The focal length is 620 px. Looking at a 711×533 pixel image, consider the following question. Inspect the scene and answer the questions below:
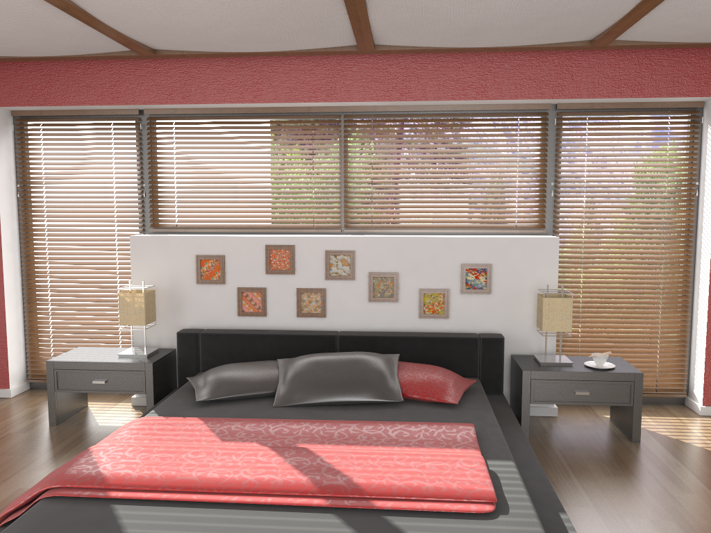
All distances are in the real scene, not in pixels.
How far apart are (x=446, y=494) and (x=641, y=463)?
1.68m

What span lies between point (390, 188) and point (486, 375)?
147cm

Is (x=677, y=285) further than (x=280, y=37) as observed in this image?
Yes

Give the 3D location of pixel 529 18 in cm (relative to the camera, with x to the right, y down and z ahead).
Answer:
(86, -122, 303)

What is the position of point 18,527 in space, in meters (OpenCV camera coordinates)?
(-1.15, 0.89, 2.10)

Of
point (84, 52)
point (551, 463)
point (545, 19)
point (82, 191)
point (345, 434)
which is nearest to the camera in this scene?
point (345, 434)

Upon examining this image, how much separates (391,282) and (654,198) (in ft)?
6.33

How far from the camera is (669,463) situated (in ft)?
11.0

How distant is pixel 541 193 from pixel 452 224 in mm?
657

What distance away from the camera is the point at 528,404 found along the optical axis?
369cm

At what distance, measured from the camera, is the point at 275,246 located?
4166 millimetres

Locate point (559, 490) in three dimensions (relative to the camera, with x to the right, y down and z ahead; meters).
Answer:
(1.01, 1.11, 3.05)

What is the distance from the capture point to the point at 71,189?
453 cm

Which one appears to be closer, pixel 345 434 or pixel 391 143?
pixel 345 434

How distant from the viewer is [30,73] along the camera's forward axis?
169 inches

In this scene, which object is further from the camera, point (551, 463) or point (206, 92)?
point (206, 92)

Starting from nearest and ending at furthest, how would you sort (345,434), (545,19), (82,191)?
(345,434)
(545,19)
(82,191)

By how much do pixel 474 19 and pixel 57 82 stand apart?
9.67 feet

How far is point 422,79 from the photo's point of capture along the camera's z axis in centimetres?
409

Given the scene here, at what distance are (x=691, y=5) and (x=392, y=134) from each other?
1.96m

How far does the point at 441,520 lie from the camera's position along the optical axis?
2143 millimetres

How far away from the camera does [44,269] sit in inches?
184

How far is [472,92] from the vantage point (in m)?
4.07
